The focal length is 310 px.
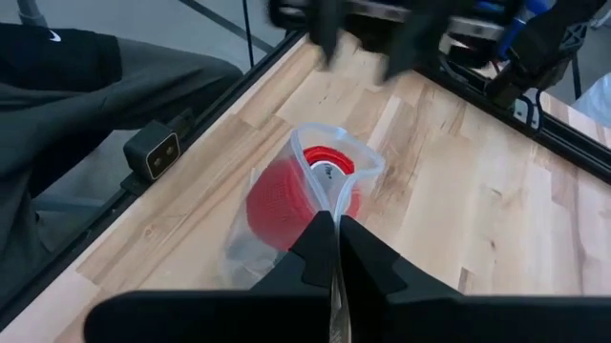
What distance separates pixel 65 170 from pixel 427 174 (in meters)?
0.678

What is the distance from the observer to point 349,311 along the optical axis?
0.281ft

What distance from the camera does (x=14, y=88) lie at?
0.528m

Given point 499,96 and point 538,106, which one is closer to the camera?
point 538,106

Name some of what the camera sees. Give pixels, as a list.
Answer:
- red bandage roll [279, 205]
- clear plastic bag [315, 191]

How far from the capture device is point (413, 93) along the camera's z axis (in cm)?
53.7

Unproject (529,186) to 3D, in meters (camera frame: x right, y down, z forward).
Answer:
(0.360, 0.021, 0.496)

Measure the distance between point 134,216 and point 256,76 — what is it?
258mm

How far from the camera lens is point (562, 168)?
0.543 metres

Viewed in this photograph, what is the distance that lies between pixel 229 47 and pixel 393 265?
6.106 feet

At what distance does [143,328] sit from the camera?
0.035 m

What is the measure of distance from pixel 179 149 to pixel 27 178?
1.178 ft

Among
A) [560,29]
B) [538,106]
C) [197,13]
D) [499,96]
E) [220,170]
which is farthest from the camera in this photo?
[197,13]

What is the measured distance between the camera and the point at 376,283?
0.063 m

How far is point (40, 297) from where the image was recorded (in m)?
0.260

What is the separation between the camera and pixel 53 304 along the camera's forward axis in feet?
0.852

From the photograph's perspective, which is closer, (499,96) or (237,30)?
(499,96)

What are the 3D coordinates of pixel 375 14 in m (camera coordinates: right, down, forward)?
(0.051, -0.119, 0.231)
